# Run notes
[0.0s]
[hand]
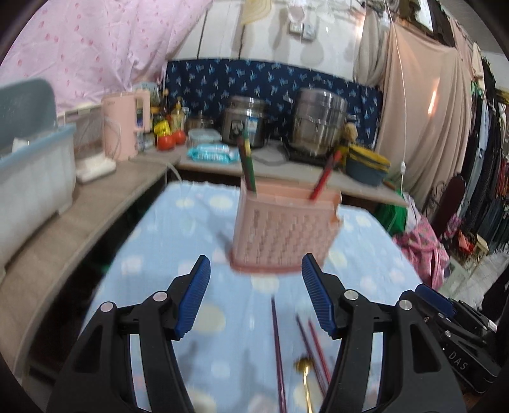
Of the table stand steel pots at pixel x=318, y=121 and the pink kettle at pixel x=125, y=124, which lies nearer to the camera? the pink kettle
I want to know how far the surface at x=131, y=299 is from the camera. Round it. 22 cm
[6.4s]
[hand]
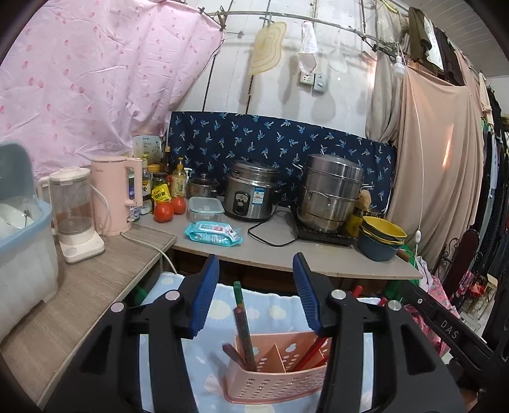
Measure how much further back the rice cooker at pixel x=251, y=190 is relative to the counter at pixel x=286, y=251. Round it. 15 cm
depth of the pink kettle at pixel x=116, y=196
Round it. 49 cm
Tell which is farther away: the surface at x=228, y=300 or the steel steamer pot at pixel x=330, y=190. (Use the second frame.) the steel steamer pot at pixel x=330, y=190
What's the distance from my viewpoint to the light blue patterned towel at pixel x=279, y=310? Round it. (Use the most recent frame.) 43 cm
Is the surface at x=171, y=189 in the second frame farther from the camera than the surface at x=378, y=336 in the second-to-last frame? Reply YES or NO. YES
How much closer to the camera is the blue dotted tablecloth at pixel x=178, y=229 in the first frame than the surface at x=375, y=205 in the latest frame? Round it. 62 cm
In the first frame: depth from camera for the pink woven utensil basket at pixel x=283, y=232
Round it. 29 cm
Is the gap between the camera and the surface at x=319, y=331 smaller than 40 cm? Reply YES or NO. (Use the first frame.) YES
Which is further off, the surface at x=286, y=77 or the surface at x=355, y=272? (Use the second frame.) the surface at x=286, y=77
